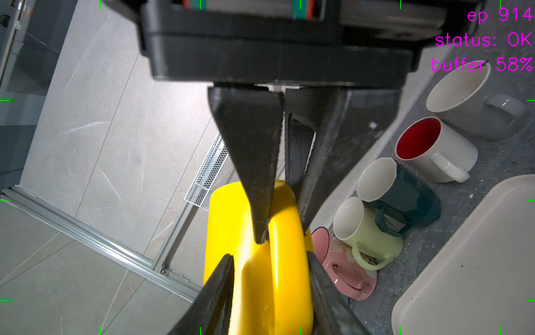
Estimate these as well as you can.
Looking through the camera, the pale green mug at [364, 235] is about 31.9cm away.
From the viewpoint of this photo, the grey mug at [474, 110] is 26.1cm away.
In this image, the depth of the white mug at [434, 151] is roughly 29.3cm.
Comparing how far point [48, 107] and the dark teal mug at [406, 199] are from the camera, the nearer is the dark teal mug at [406, 199].
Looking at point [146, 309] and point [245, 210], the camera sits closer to point [245, 210].
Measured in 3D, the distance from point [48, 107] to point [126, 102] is 24.6cm.
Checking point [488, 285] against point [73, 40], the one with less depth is point [488, 285].
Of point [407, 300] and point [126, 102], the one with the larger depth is point [126, 102].
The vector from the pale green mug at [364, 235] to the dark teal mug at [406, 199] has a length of 8.3cm.
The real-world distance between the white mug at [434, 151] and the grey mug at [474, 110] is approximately 6.7cm.
